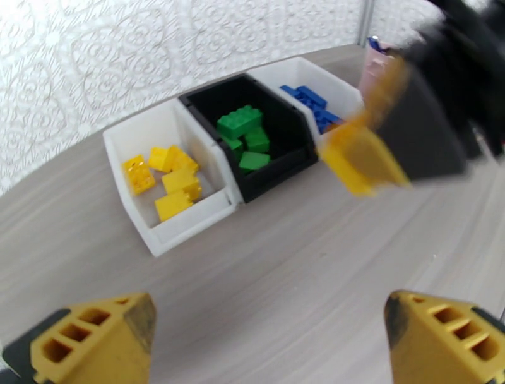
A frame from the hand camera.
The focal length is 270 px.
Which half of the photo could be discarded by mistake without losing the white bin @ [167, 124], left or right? right
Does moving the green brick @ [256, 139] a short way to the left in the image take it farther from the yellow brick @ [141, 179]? no
